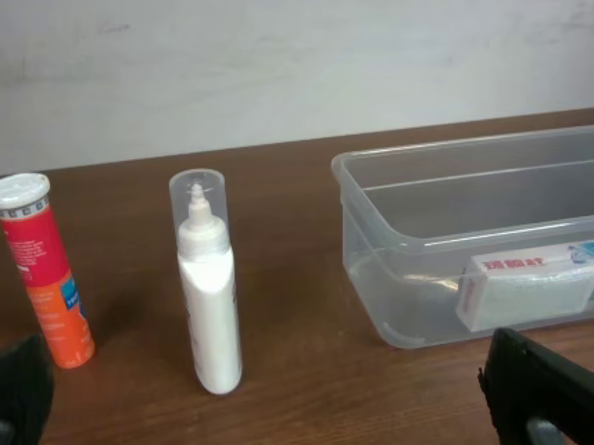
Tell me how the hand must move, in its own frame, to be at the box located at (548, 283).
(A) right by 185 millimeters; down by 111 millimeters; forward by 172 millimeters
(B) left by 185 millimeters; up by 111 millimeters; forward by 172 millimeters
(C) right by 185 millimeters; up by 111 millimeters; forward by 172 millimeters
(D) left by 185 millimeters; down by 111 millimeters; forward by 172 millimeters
A
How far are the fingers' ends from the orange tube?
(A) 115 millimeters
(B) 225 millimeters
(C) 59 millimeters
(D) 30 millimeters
B
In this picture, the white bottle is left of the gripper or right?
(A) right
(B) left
B
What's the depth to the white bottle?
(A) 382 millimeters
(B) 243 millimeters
B
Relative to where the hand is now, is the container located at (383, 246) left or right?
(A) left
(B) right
B
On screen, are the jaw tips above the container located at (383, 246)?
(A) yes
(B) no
B
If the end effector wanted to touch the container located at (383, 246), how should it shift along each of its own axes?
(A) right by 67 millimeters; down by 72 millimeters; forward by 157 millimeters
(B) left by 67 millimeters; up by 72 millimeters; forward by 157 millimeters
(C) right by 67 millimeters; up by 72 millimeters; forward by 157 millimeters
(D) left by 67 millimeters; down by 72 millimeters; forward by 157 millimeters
A
